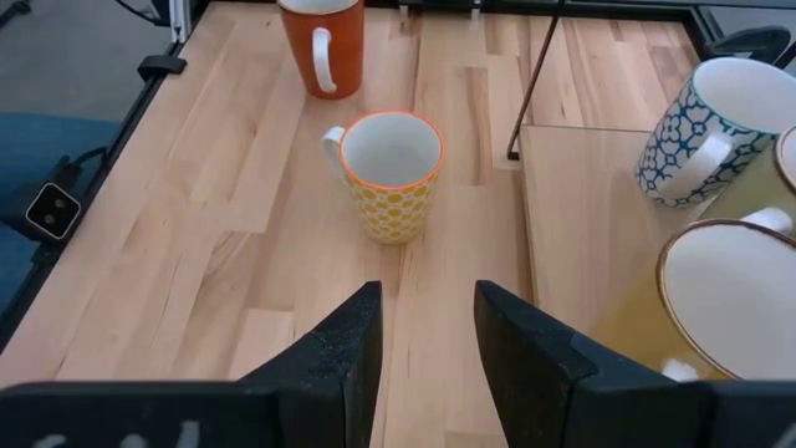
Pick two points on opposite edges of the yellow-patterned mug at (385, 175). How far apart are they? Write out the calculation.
Real span ~ 8.3 cm
Edges: (352, 193), (443, 147)
Span in pixels = sqrt((443 - 352)**2 + (193 - 147)**2) = 102 px
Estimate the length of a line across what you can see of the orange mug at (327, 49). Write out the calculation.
Real span ~ 8.0 cm
Edges: (291, 49), (362, 49)
Span in pixels = 362 - 291 = 71 px
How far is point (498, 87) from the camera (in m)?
0.52
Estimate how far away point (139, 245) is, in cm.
39.8
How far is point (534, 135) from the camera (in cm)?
41.5
